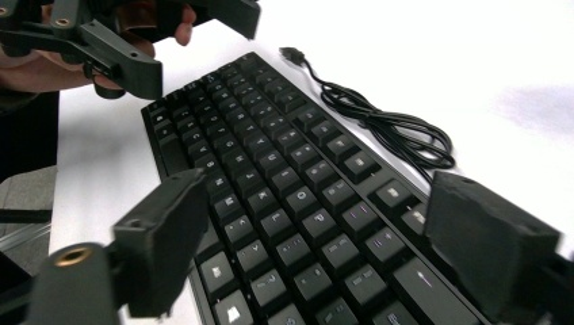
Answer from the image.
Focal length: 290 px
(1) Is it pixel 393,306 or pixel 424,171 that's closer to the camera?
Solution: pixel 393,306
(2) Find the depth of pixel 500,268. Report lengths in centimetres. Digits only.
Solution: 6.6
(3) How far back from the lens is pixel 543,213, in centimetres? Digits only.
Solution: 15.0
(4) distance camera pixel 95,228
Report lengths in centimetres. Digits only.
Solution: 21.4
